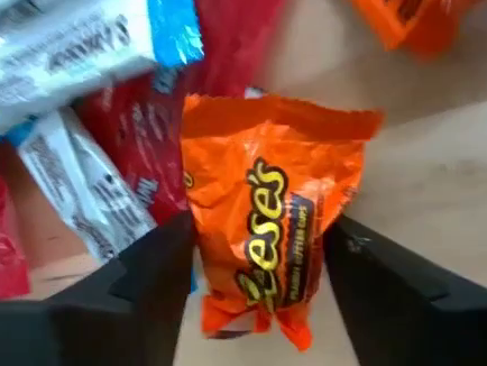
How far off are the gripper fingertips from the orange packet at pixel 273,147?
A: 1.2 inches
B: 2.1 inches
A

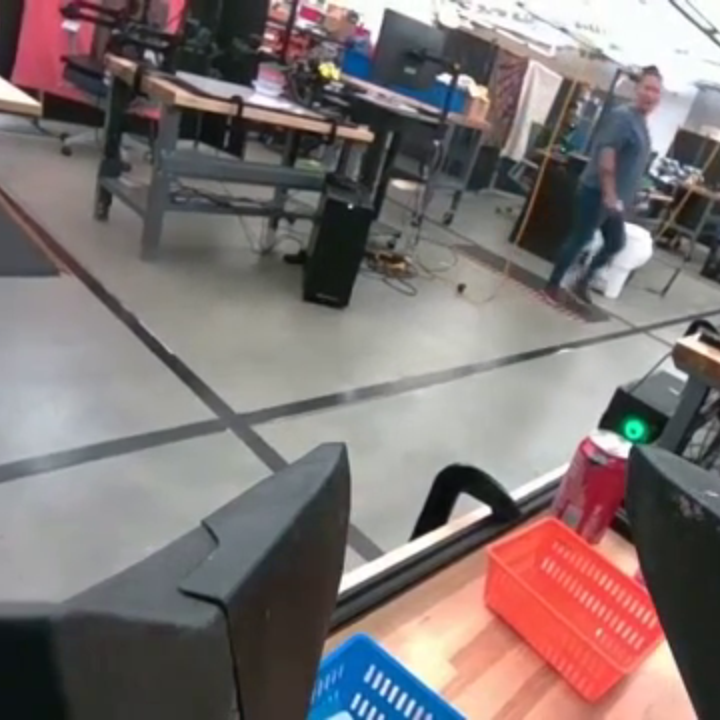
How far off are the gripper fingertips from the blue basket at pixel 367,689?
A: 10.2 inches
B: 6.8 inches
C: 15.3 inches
C

